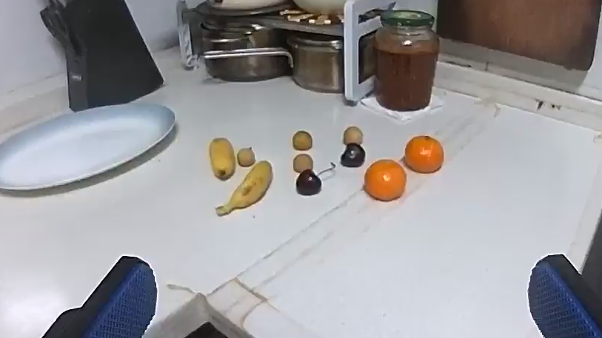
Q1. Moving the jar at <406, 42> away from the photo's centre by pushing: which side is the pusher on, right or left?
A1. left

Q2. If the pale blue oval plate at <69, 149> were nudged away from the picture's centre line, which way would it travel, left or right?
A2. left

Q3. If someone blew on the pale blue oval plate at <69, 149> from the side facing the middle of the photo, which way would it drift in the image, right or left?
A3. left

